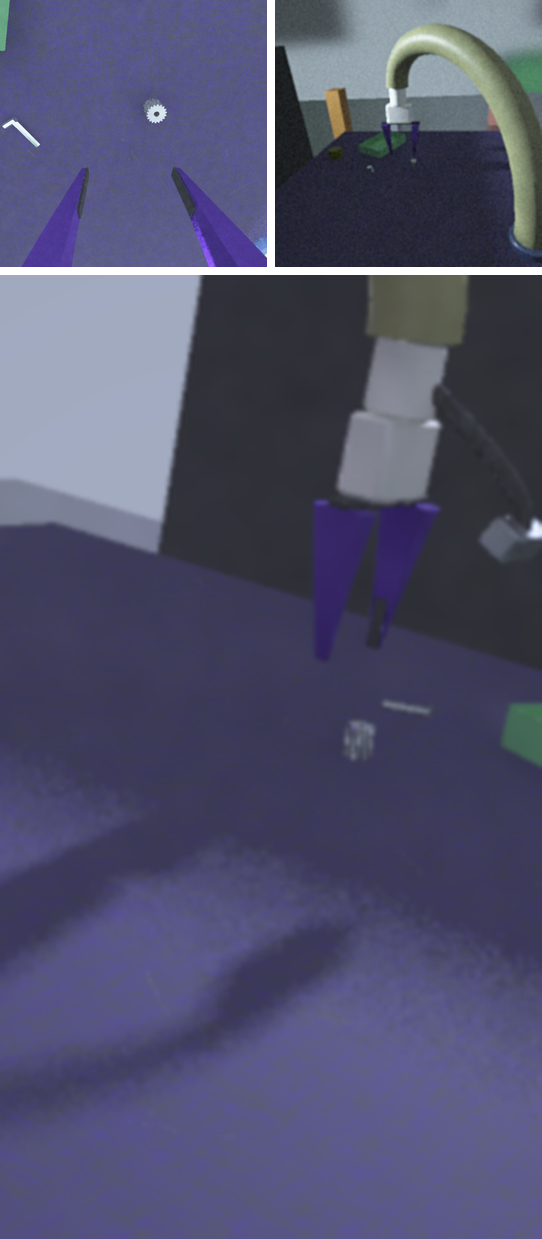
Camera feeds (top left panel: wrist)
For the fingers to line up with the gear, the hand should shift 2.4 cm right.
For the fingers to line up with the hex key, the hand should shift 12.4 cm left.
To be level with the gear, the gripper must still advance 4.1 cm.
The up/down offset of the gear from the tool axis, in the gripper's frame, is 4.3 cm up.
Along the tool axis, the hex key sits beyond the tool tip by 6.0 cm.
